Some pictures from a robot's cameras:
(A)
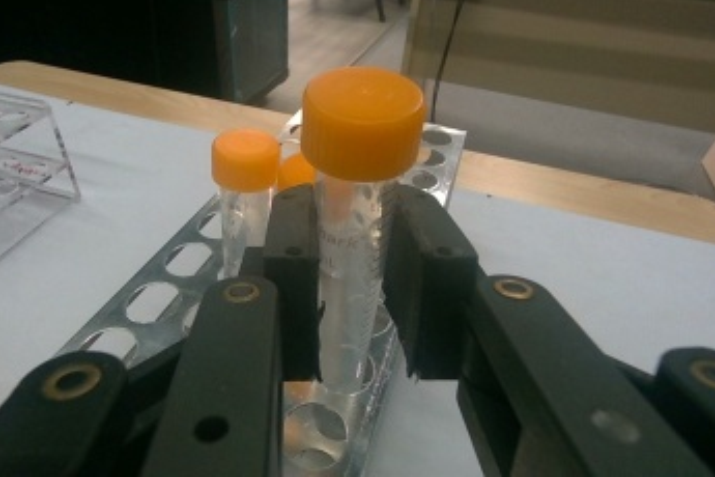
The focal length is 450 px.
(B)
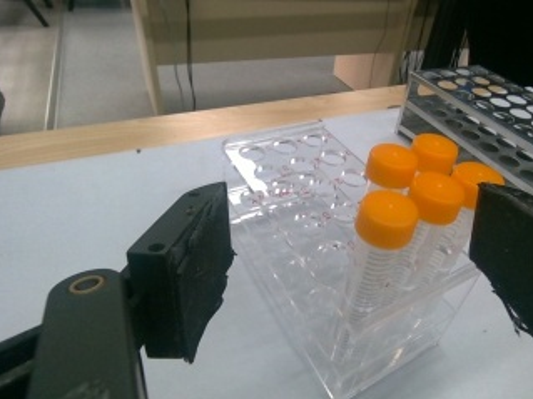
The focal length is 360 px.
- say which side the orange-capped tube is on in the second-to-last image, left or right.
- Left.
